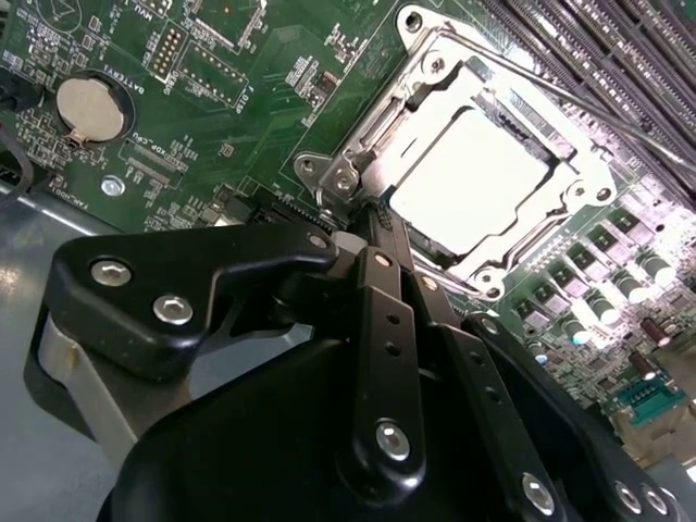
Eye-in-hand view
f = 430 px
> Need depth of the point at <477, 358> from the camera.
9.6 centimetres, roughly.
> Calculate the distance from the motherboard socket at <436, 67> to the point at <444, 227>.
The distance is about 5.5 centimetres.
> Let me know the depth of the cpu at <473, 179>.
Somewhere near 14.9 centimetres.
> From where this photo was taken, how far away is the point at <444, 227>?
About 15.9 centimetres.
> How far is the cpu at <473, 179> away from the point at <268, 166>?
They're about 7.2 centimetres apart.
> Distance from the point at <477, 358> to the point at <656, 143>?
The distance is about 11.3 centimetres.
> Find the depth of the motherboard socket at <436, 67>.
13.0 centimetres from the camera.
